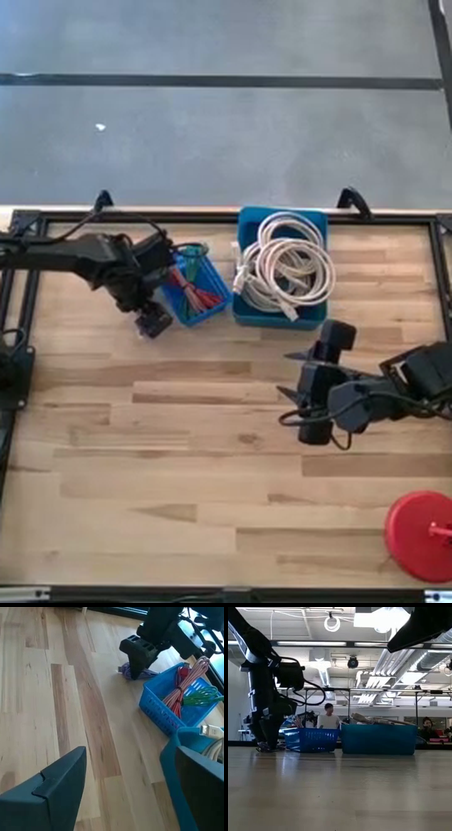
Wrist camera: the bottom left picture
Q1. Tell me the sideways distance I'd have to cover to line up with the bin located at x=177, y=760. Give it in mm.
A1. Right 21 mm.

